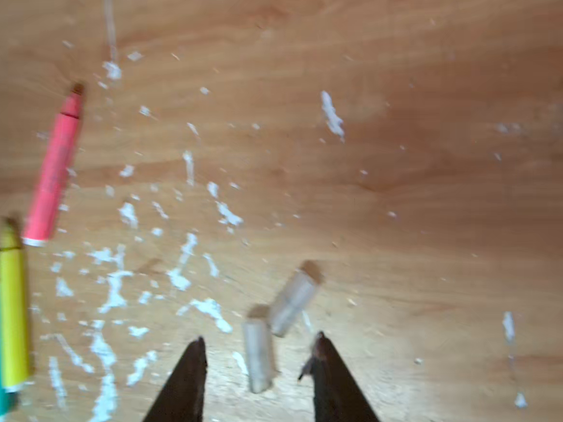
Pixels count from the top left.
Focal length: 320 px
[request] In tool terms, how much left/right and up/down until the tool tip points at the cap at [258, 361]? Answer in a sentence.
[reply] The planar move that aligns the end effector with the cap at [258, 361] is 0.1 cm right and 10.0 cm down.
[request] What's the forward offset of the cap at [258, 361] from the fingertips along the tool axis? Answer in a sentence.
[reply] Projected onto the approach axis, the distance from the fingertips to the cap at [258, 361] comes to 6.7 cm.
